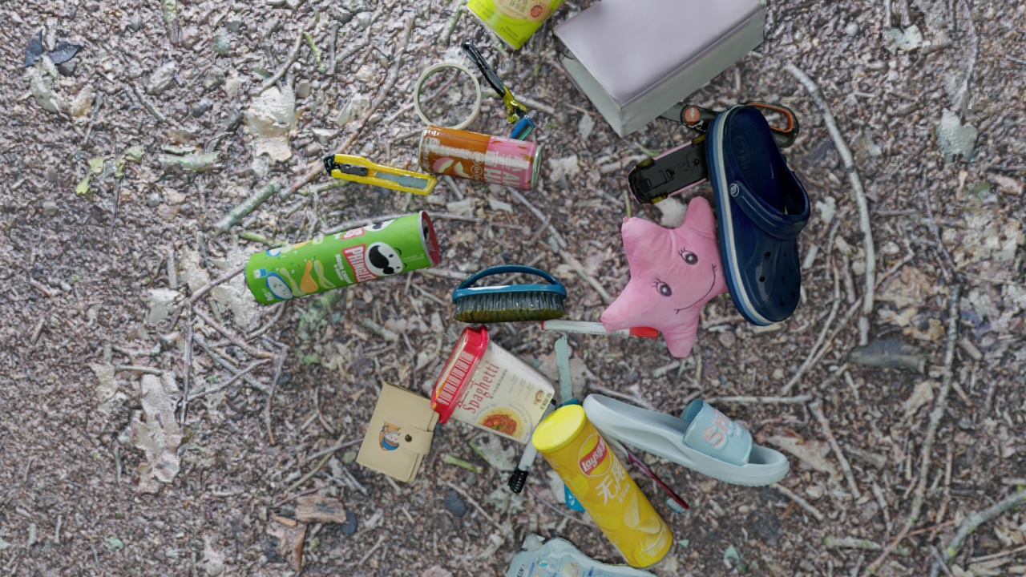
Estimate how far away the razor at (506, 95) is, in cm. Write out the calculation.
Edges: (469, 41), (525, 137)
Physical size across the line of sight ≈ 13.8 cm
Apparent size = √((525 - 469)² + (137 - 41)²) = 111 px
Focal length ≈ 740 px
Depth = focal length · physical size / apparent size = 740 · 13.8 / 111 = 92.0 cm
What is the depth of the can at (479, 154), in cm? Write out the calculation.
Edges: (419, 147), (539, 168)
Physical size across the line of sight ≈ 15.0 cm
Apparent size = √((539 - 419)² + (168 - 147)²) = 122 px
Depth = focal length · physical size / apparent size = 740 · 15.0 / 122 = 91.0 cm
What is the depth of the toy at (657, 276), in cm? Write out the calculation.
Edges: (688, 203), (688, 355)
Physical size across the line of sight ≈ 18.0 cm
Apparent size = 355 - 203 = 152 px
Depth = focal length · physical size / apparent size = 740 · 18.0 / 152 = 87.6 cm
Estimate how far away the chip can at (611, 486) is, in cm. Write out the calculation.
Edges: (550, 414), (655, 563)
Physical size across the line of sight ≈ 21.6 cm
Apparent size = √((655 - 550)² + (563 - 414)²) = 182 px
Depth = focal length · physical size / apparent size = 740 · 21.6 / 182 = 87.8 cm
